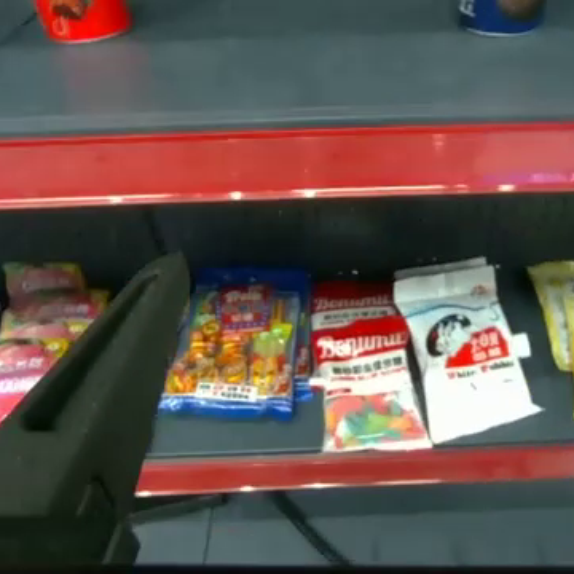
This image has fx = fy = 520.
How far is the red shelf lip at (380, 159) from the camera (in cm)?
30.3
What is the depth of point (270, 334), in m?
0.680
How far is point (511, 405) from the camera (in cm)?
62.4
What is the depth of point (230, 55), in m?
0.385
